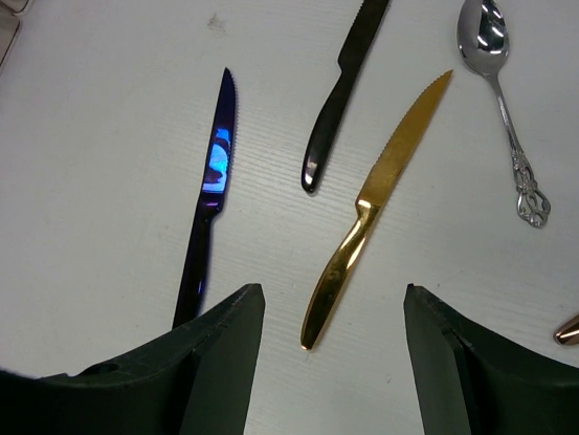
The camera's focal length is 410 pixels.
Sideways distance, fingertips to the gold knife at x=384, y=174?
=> 3.5 centimetres right
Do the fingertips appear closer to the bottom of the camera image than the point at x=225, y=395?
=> no
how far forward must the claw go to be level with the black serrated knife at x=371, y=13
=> ~24.5 centimetres
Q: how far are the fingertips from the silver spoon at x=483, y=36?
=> ~22.6 centimetres
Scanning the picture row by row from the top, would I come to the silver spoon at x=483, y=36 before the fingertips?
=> yes
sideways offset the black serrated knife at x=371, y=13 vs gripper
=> 2.8 centimetres right
